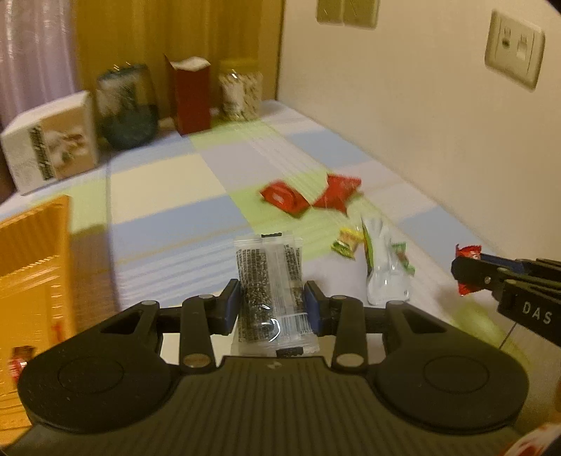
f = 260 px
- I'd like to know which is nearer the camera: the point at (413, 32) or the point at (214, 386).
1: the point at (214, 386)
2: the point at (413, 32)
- 1
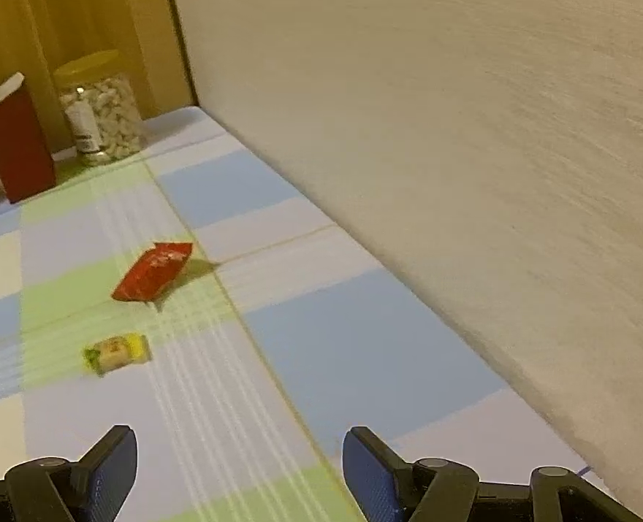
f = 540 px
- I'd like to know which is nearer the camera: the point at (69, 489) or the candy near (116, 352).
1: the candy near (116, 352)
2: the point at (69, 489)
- 2
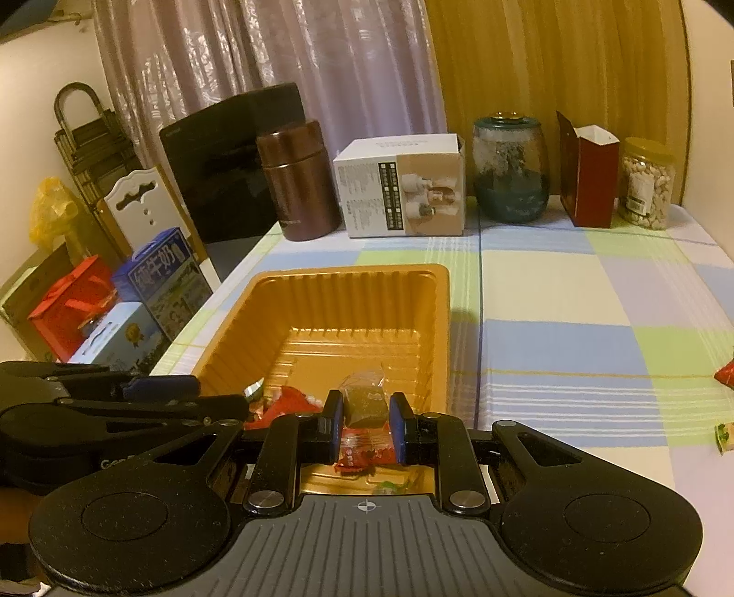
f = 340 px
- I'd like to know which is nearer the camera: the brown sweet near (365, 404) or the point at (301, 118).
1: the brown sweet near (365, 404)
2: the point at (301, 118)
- 1
